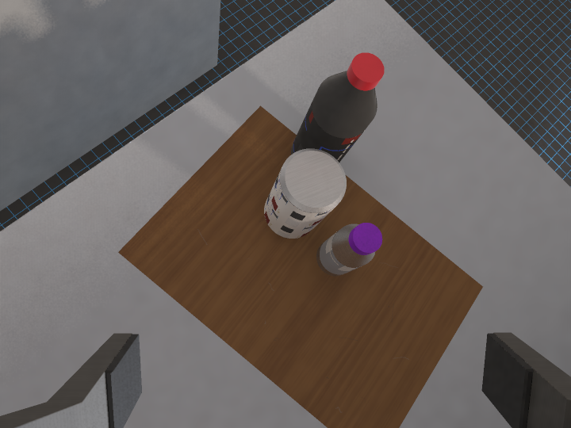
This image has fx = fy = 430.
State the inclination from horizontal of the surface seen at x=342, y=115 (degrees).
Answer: About 64°
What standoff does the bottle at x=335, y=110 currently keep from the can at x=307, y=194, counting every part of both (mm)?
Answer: About 22 millimetres
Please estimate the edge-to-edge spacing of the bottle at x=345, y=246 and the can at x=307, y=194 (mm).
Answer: About 20 millimetres
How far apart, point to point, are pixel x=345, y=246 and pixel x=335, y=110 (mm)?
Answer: About 134 millimetres
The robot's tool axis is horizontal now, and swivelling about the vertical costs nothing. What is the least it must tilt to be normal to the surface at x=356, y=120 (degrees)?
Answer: About 26°
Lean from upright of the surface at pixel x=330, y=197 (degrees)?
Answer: About 89°
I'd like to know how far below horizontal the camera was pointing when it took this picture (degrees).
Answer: About 71°
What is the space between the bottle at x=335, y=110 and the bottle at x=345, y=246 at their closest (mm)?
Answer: About 82 millimetres
